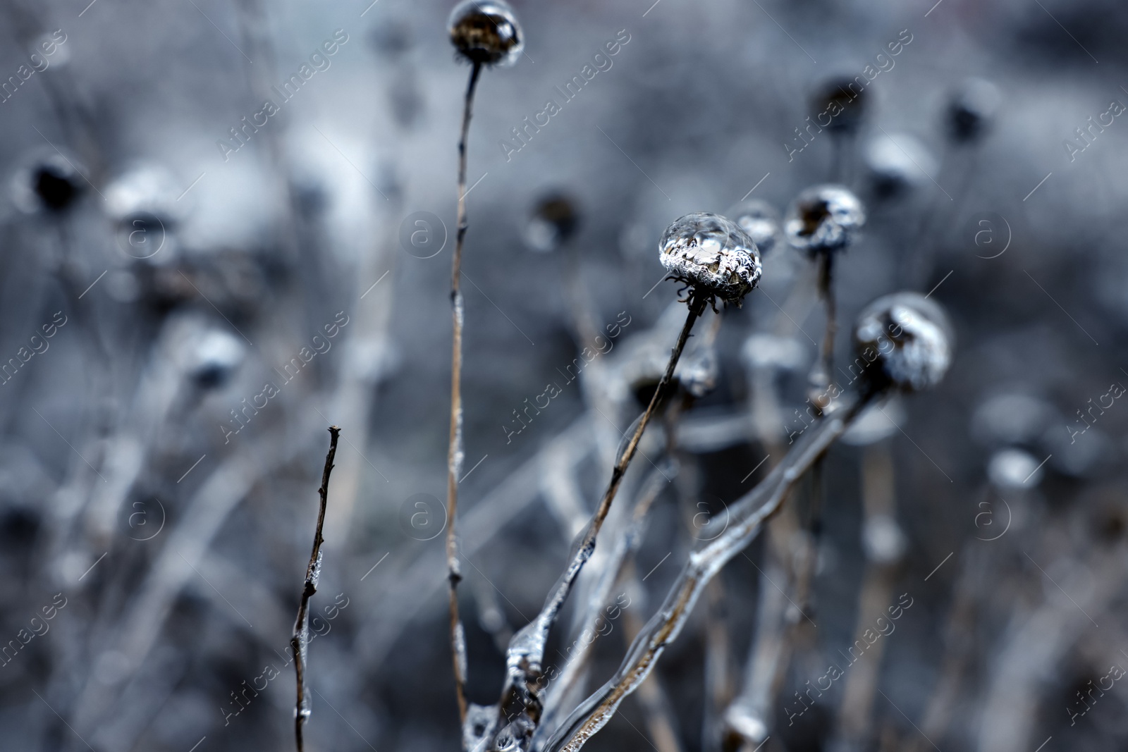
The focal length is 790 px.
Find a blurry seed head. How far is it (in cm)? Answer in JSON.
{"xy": [904, 342], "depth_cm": 11.9}
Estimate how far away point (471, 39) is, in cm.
12.0
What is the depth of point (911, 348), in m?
0.119
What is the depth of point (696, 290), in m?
0.099
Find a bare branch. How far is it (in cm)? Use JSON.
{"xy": [456, 418], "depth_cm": 10.6}
